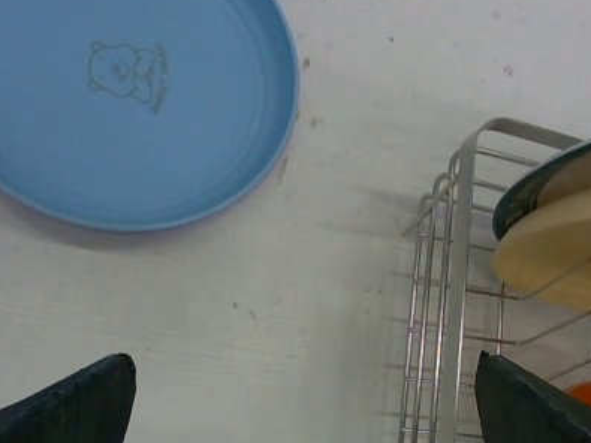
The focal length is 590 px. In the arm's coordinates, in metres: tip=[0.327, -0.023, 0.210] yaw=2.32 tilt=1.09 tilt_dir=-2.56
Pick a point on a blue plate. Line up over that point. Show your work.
Blue plate: pixel (106, 75)
Where the gripper would land: (201, 411)
Offset right in the image ~ -0.067 m
Offset up in the image ~ 0.186 m
Image right, in the arm's axes = (cos(yaw), sin(yaw)) = (cos(2.32), sin(2.32)) = (-0.681, 0.732)
Image up, in the arm's axes = (-sin(yaw), cos(yaw)) = (-0.732, -0.681)
Move = offset right * image right + offset up * image up = -0.067 * (-0.681, 0.732) + 0.186 * (-0.732, -0.681) = (-0.091, -0.176) m
Target = tip + move = (0.327, -0.023) + (-0.091, -0.176) = (0.236, -0.199) m
Length of the move = sqrt((-0.091)**2 + (-0.176)**2) = 0.198 m
Lined up before moving (within 0.02 m)? 0.198 >= 0.02, so no
